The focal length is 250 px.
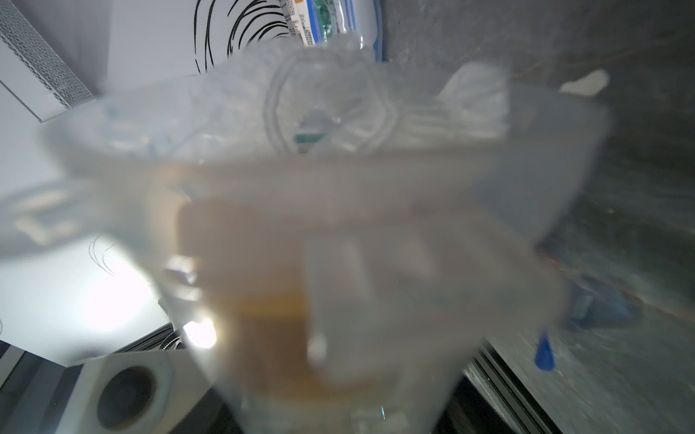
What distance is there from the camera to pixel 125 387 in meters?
0.11

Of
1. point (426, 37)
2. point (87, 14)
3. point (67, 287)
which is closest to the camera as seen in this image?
point (426, 37)

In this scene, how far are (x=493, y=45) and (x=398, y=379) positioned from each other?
104 millimetres

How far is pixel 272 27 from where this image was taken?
1.524 ft

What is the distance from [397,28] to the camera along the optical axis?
0.13 metres

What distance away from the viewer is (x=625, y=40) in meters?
0.06

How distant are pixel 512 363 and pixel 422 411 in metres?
0.16

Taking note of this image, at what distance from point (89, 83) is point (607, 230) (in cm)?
67.1

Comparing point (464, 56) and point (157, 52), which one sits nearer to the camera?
point (464, 56)

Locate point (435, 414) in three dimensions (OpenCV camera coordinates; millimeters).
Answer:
(22, 45, 61)

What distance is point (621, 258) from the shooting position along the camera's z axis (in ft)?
0.26

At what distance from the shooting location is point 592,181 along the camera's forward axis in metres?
0.08

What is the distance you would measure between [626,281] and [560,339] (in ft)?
0.18

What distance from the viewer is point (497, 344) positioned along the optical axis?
18.6cm

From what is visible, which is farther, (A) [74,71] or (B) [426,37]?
(A) [74,71]

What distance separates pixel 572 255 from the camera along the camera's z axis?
9.4 cm

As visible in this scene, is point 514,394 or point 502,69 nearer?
point 502,69

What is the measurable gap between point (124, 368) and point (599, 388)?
0.700 feet

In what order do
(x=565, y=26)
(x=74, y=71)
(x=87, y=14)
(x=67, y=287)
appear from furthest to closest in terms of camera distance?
1. (x=67, y=287)
2. (x=74, y=71)
3. (x=87, y=14)
4. (x=565, y=26)

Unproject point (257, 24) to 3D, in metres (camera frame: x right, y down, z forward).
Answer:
(-0.170, -0.337, 0.455)

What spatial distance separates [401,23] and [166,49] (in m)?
0.51

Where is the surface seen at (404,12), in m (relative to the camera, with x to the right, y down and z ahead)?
(0.028, -0.094, 0.121)

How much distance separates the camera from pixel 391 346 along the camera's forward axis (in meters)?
0.07
